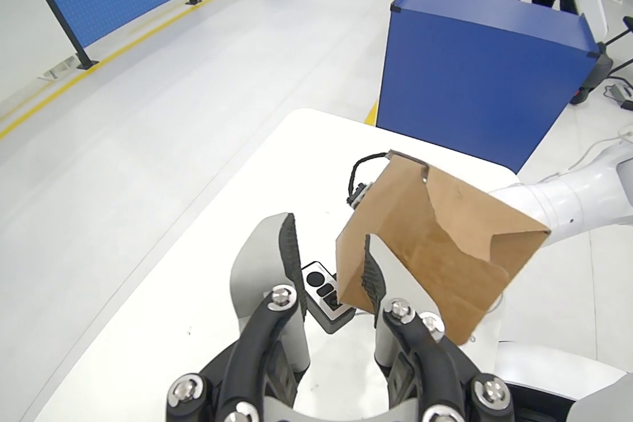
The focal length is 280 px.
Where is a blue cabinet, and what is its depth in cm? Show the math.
Pixel: (481, 83)
Edge pixels: (386, 45), (568, 101)
Apparent span = sqrt((568 - 386)^2 + (101 - 45)^2) = 190 px
Physical span ≈ 61.3 cm
Depth = focal length * physical span / apparent span = 280 * 61.3 / 190 = 90.3 cm
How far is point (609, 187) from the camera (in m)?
0.303
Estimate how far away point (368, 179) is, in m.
0.608
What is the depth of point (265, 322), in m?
0.084
